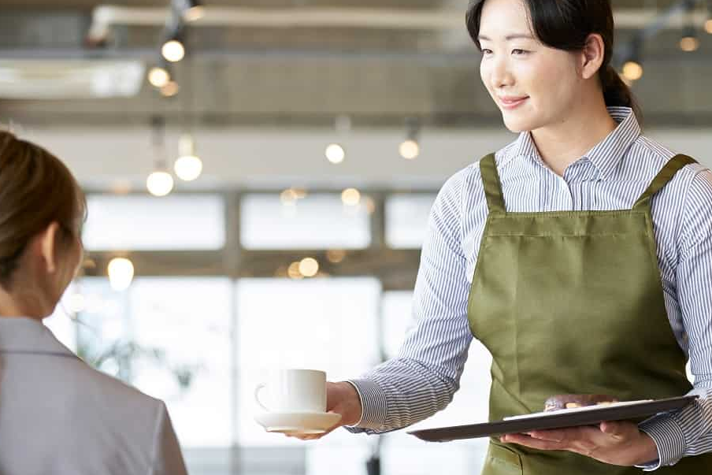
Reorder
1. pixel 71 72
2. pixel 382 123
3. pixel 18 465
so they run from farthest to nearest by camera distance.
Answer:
pixel 382 123, pixel 71 72, pixel 18 465

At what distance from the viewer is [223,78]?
11.1 metres

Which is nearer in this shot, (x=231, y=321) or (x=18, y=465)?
(x=18, y=465)

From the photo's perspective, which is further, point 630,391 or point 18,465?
point 630,391

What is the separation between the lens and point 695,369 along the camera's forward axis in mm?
2133

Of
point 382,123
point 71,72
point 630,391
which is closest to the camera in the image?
point 630,391

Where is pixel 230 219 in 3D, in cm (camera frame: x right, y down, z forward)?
(-97, -14, 1163)

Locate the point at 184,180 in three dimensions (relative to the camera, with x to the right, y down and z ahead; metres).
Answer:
(-1.29, -0.43, 11.32)

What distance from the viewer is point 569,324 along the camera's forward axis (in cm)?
210

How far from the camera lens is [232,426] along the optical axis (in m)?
11.4

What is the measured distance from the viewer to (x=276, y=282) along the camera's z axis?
11.7 m

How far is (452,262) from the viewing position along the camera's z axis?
2336 mm

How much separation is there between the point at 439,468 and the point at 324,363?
121 centimetres

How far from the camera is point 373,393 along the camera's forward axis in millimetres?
2247

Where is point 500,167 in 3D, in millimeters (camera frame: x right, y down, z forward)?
(223, -108, 2315)

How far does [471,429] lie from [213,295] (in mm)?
9844

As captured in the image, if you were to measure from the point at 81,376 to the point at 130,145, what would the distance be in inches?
377

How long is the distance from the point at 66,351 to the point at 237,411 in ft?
32.6

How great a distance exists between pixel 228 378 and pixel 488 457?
9.41 metres

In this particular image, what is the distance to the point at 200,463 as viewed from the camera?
11370 millimetres

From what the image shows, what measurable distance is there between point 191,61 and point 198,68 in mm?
88

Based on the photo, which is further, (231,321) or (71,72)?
(231,321)

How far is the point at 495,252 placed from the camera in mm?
2204
